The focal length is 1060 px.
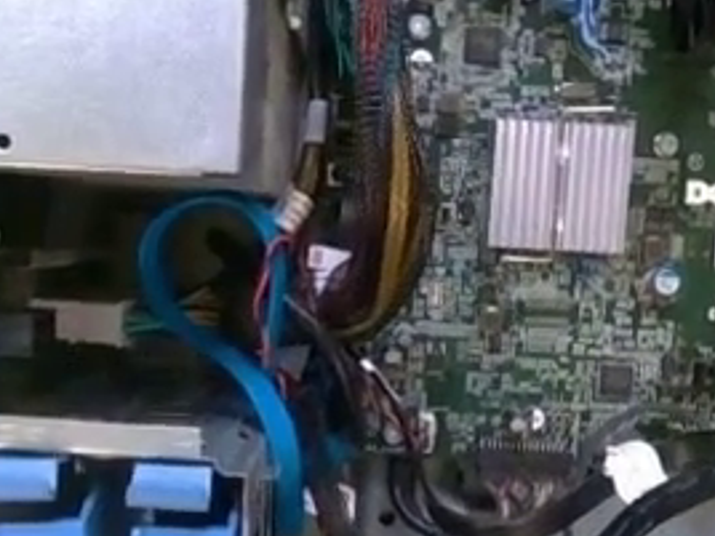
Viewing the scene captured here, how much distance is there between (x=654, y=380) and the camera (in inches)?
13.67

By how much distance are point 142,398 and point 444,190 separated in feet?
0.46

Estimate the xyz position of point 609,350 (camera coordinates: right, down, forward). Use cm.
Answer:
(8.3, 2.8, 34.7)

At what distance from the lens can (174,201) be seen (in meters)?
0.27

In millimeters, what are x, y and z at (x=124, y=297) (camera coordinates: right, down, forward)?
(-61, 8, 274)

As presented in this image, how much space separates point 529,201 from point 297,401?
11.1 cm

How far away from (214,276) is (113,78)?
3.81 inches

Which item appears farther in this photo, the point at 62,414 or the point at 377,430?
the point at 377,430

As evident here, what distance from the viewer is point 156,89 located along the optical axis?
200mm

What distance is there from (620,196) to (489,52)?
6.1cm

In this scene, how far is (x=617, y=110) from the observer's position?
1.123 feet

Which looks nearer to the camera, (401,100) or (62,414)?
(62,414)

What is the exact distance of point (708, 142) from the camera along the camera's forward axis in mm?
344

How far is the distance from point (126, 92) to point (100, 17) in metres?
0.01

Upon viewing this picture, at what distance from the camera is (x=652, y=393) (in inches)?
13.67

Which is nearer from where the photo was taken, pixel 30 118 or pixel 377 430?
pixel 30 118

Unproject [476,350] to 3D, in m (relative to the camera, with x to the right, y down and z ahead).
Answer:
(0.039, 0.027, 0.346)

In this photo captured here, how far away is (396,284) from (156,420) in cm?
8.2

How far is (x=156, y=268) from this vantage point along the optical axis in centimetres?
27.7

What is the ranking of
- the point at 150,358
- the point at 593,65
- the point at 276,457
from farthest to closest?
the point at 593,65, the point at 150,358, the point at 276,457

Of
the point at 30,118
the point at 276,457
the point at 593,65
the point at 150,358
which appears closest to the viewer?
the point at 30,118

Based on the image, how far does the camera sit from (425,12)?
1.116 ft

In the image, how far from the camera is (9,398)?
22.6 cm
